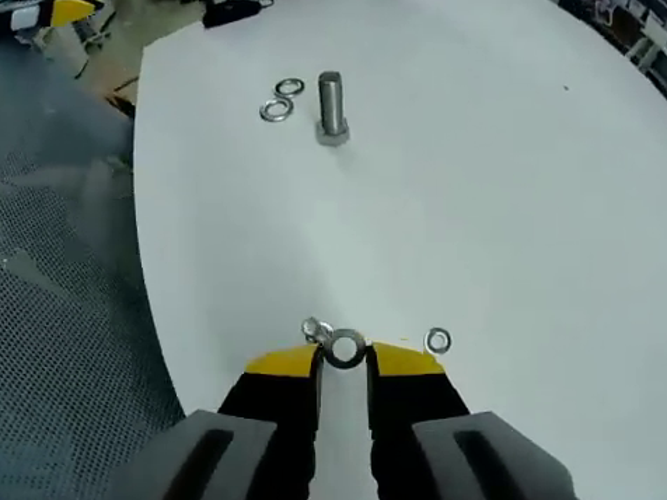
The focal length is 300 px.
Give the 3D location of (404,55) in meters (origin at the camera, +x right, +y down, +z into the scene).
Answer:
(0.098, -0.261, 0.330)

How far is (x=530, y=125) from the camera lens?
278mm

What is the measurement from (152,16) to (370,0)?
3.73m

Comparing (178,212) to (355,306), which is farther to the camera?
(178,212)

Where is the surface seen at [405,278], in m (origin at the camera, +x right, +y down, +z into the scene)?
(0.054, 0.022, 0.218)

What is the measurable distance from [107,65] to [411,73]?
317.4 cm

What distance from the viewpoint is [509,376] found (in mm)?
184

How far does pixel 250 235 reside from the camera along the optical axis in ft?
0.77

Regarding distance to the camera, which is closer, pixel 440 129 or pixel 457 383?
pixel 457 383

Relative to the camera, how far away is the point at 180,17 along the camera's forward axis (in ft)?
6.75

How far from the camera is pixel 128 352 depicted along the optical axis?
19.1 cm

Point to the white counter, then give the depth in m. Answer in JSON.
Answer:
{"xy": [492, 161], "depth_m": 0.257}

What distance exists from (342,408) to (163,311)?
15.8cm

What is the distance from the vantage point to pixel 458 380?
0.19 meters

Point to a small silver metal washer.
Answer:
(346, 349)

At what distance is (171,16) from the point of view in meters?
2.12

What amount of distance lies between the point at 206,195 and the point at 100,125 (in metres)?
0.20

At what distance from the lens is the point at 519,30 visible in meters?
0.39

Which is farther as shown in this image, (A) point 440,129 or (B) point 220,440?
(A) point 440,129
